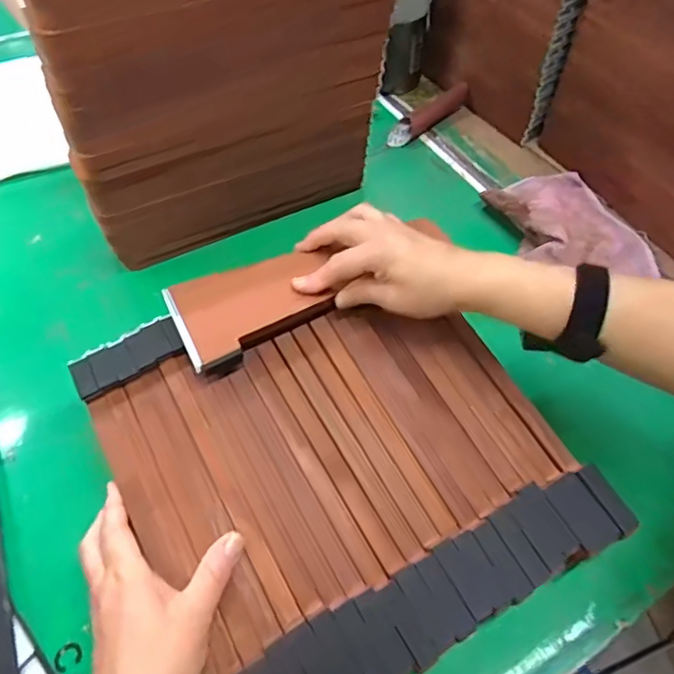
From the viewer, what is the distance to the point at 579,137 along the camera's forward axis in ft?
2.01

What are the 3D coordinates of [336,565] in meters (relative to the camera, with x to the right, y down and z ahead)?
(-0.002, 0.156, 0.392)

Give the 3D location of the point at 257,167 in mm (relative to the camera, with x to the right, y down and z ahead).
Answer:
(-88, -186, 561)

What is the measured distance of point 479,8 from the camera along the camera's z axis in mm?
612

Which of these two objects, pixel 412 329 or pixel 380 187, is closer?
pixel 412 329

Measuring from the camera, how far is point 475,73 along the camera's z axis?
0.69 metres

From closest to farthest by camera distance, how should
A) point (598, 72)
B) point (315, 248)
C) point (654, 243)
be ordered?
point (315, 248) → point (598, 72) → point (654, 243)

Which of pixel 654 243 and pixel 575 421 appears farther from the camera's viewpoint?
pixel 654 243

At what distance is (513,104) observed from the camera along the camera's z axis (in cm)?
66.5

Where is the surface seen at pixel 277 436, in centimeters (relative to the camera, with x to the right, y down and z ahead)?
(-4.8, 7.5, 42.3)

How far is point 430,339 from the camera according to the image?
47.6cm

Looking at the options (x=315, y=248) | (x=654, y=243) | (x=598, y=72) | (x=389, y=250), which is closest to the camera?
(x=389, y=250)

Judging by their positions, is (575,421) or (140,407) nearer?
(140,407)

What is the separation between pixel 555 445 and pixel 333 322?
0.20 meters

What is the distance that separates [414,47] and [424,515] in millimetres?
607

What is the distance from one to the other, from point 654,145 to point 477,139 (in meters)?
0.22

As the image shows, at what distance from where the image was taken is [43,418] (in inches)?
18.76

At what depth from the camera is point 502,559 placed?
391 millimetres

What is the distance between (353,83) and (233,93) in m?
0.12

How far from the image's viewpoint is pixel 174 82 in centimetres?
45.7

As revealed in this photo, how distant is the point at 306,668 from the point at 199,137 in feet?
1.45

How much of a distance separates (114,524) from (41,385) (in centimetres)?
18.6

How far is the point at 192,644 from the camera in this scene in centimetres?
34.0
